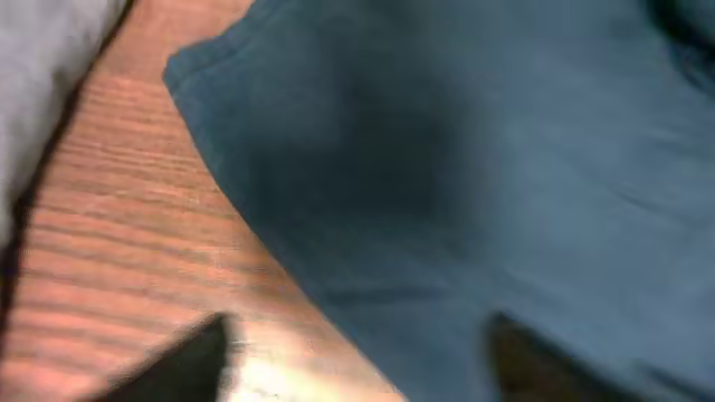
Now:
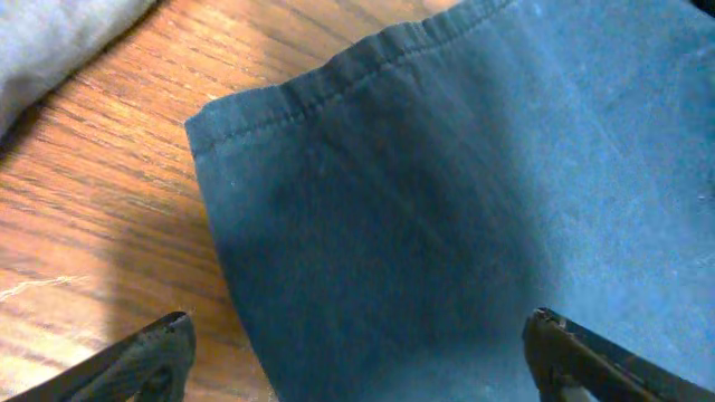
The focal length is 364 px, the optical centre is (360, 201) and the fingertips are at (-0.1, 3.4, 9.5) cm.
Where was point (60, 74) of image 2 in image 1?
[81, 65]
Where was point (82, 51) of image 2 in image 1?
[90, 47]
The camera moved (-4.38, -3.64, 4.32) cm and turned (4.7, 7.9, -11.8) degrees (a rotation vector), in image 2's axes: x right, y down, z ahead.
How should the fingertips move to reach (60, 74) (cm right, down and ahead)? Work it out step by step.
Same point in image 1: (81, 65)
Lens distortion: small
With the camera's turn undone = (81, 65) rotated by (-4.7, -7.9, 11.8) degrees = (40, 21)
Shift in y = 21 - 74 = -53 px
Pixels from centre = 21 - 201 = -180 px
Depth = (focal length * move down - pixels from centre * move ahead) / shift = (364 * (-3.64) - (-180) * 4.32) / (-53) = (-1324.96 - (-777.6)) / (-53) = -547.36 / (-53) = 10.3 cm
Right of the camera = (x - centre x) * depth / focal length = (60 - 360) * 10.3 / 364 = -8.5 cm
Down from the camera = (y - centre y) * depth / focal length = (74 - 201) * 10.3 / 364 = -3.6 cm
Offset = (right, down, depth) - fingertips = (-8.5, -3.6, 10.3) - (-0.1, 3.4, 9.5) = (-8.4, -7.0, 0.8) cm
Would the fingertips close on that exact spot? no
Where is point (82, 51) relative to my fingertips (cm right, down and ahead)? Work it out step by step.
Same point in image 1: (90, 47)
Lens distortion: small
With the camera's turn undone = (90, 47) rotated by (-4.7, -7.9, 11.8) degrees = (56, 5)
Shift in y = 5 - 51 = -46 px
Pixels from centre = 5 - 201 = -196 px
Depth = (focal length * move down - pixels from centre * move ahead) / shift = (364 * (-3.64) - (-196) * 4.32) / (-46) = (-1324.96 - (-846.72)) / (-46) = -478.24 / (-46) = 10.4 cm
Right of the camera = (x - centre x) * depth / focal length = (82 - 360) * 10.4 / 364 = -7.9 cm
Down from the camera = (y - centre y) * depth / focal length = (51 - 201) * 10.4 / 364 = -4.3 cm
Offset = (right, down, depth) - fingertips = (-7.9, -4.3, 10.4) - (-0.1, 3.4, 9.5) = (-7.8, -7.7, 0.9) cm
Would the fingertips close on that exact spot? no
